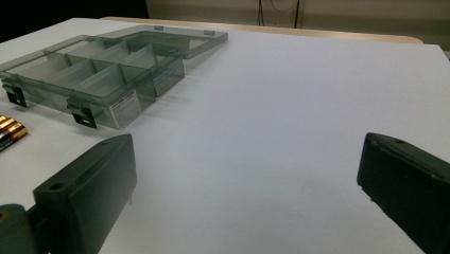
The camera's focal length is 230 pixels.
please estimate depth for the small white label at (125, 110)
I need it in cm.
23.1
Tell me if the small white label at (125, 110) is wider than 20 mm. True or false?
True.
